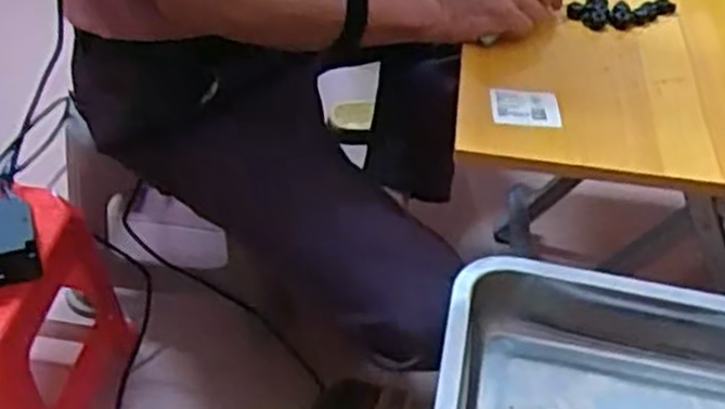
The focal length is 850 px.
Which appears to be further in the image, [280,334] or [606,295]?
[280,334]

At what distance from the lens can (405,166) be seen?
4.234 feet

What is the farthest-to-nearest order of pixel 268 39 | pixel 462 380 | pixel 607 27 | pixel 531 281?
1. pixel 607 27
2. pixel 268 39
3. pixel 531 281
4. pixel 462 380

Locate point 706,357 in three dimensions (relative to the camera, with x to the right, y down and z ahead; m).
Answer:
(0.222, 0.099, 0.550)

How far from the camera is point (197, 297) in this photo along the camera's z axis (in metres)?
1.124

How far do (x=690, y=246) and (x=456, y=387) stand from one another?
578 millimetres

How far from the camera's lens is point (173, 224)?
4.281ft

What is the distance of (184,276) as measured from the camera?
1.113m

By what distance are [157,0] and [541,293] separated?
1.368ft

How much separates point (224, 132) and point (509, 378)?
0.463 m

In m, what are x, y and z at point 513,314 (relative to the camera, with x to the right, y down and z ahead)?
(0.098, 0.071, 0.553)

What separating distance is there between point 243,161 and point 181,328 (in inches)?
13.84

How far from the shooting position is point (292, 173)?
0.869m

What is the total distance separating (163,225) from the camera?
1309 mm

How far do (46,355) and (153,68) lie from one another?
460 mm

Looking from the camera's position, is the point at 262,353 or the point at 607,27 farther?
the point at 262,353

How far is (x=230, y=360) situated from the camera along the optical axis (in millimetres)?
1148

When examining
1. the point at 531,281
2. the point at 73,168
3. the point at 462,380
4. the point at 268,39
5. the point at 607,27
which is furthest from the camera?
the point at 73,168

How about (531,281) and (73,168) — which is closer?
(531,281)

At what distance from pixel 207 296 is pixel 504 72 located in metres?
0.511

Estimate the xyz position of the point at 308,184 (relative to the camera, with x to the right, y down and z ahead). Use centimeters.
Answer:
(-5.4, -2.0, 85.6)

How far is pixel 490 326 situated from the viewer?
55.6cm

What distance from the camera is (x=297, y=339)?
3.706 feet
